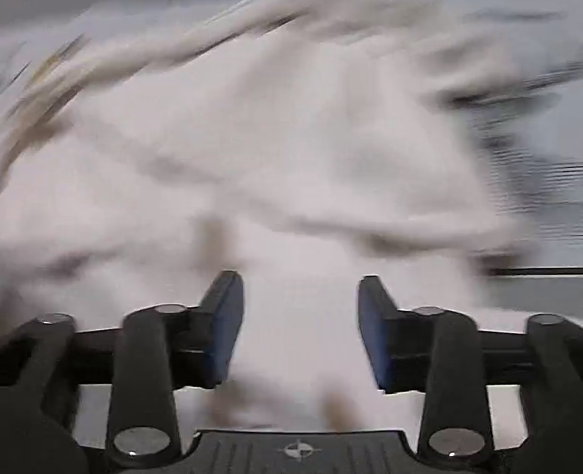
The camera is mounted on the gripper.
(1) Which is closer to where the photo was taken from, the spot at pixel (498, 370) or the spot at pixel (19, 258)?
Solution: spot at pixel (498, 370)
(2) Which is closer to where the photo was taken from, the spot at pixel (543, 303) or the spot at pixel (61, 299)?
Solution: spot at pixel (543, 303)
(3) Range to the spot at pixel (514, 298) (cm)? No need to be exact. Number only.
Solution: 27
(4) How far from the camera would you say the spot at pixel (539, 284) is (cm)? No need to be exact. Number only.
Solution: 27
(5) How far from the spot at pixel (498, 370) is the spot at pixel (514, 298) (cm)? No need to be exact. Number only.
Solution: 21
(6) The spot at pixel (497, 196) and the spot at pixel (539, 284): distance (cm)? No need to be exact. Number only.
Solution: 6
